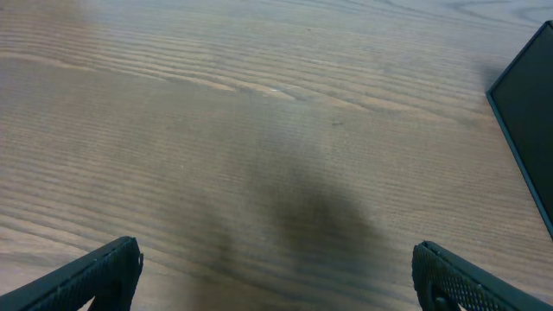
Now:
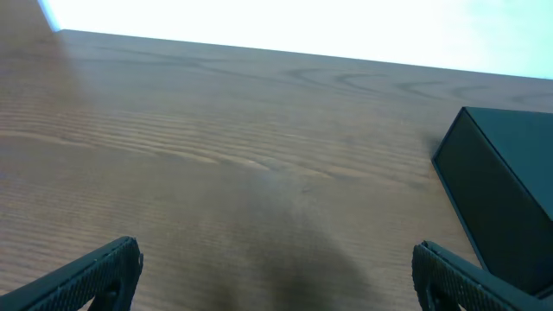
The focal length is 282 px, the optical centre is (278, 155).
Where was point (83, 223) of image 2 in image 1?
[90, 152]
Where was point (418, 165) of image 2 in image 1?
[469, 98]
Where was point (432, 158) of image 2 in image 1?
[487, 91]
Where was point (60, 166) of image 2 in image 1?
[62, 91]
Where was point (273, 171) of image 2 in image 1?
[299, 101]
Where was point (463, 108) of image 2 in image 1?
[546, 23]
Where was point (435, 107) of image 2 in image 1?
[494, 31]
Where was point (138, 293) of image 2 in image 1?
[152, 227]
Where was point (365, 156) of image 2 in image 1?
[407, 87]
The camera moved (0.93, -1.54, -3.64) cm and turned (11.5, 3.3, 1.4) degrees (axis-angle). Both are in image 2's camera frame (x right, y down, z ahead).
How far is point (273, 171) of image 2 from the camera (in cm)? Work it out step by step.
Same point in image 1: (299, 101)
Lens distortion: small
Corrected for the turn = (299, 101) rotated by (-11.5, -3.3, -1.4) degrees = (282, 158)
Disparity in y = 158 - 171 = -13 px
Pixels from centre = 158 - 155 = 3 px
Depth = (focal length × move down - pixels from centre × move ahead) / disparity = (282 × (-1.54) - 3 × (-3.64)) / (-13) = (-434.28 - (-10.92)) / (-13) = -423.36 / (-13) = 32.6 cm
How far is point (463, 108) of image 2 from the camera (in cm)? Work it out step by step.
Same point in image 1: (546, 23)
Lens distortion: small
Corrected for the turn = (546, 23) rotated by (-11.5, -3.3, -1.4) degrees = (498, 86)
Disparity in x = 498 - 463 = 35 px
Pixels from centre = 498 - 278 = 220 px
Depth = (focal length × move right - pixels from centre × move ahead) / disparity = (282 × 0.93 - 220 × (-3.64)) / 35 = (262.26 - (-800.8)) / 35 = 1063.06 / 35 = 30.4 cm
